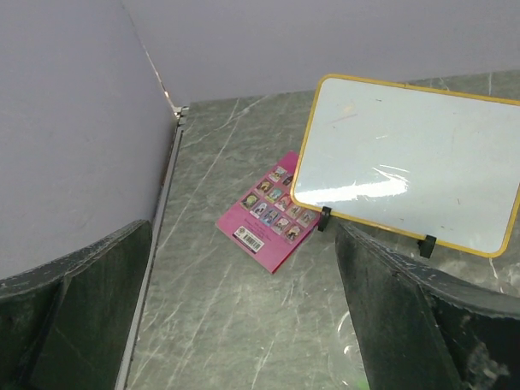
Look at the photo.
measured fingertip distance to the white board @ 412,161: 41cm
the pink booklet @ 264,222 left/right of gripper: right
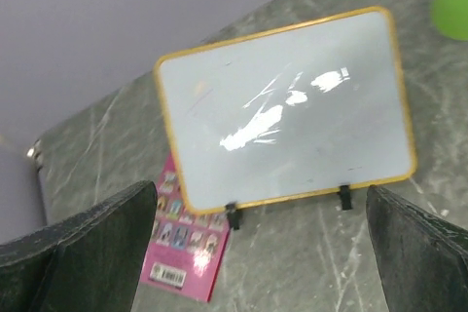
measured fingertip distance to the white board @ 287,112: 33cm
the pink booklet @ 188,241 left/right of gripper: left
